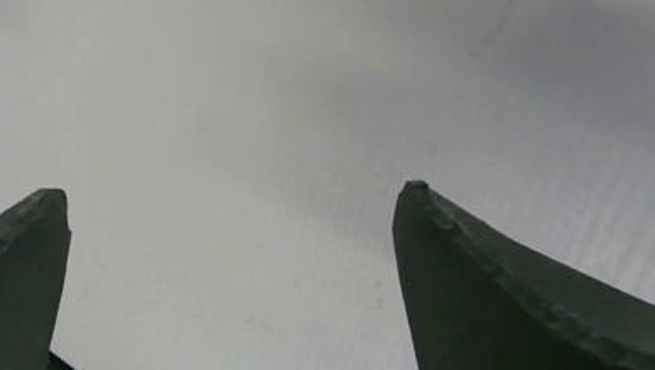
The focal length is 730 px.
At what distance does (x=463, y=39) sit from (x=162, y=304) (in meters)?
0.171

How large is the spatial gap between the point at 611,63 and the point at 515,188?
46 millimetres

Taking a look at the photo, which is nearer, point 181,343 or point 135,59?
point 135,59

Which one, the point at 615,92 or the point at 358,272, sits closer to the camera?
the point at 615,92

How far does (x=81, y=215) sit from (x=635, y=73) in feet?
0.756

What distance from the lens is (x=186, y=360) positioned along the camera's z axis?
1.027ft

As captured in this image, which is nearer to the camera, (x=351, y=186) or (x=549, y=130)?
(x=549, y=130)

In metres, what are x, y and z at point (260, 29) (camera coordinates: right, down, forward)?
(-0.025, -0.056, 0.253)

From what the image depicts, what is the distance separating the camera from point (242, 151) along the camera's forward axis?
27.1cm

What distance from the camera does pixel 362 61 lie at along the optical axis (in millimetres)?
240

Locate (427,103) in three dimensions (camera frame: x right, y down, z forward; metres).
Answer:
(0.030, -0.026, 0.234)

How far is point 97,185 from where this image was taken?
0.311 metres

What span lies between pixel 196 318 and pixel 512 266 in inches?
8.71

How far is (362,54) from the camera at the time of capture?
23.9 centimetres

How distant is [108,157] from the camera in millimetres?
303

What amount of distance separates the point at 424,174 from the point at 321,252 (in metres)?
0.050

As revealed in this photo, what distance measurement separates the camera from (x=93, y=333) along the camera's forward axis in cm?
33.7

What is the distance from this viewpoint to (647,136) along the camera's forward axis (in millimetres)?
209

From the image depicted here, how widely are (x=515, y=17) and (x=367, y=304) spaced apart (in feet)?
0.363

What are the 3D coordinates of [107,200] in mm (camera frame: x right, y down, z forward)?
(-98, 6, 311)

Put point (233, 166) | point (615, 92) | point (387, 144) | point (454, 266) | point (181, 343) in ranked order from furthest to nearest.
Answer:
point (181, 343) → point (233, 166) → point (387, 144) → point (615, 92) → point (454, 266)

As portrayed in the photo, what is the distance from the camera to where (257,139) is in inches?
10.48

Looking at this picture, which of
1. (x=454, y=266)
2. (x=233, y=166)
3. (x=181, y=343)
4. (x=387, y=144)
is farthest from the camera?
(x=181, y=343)
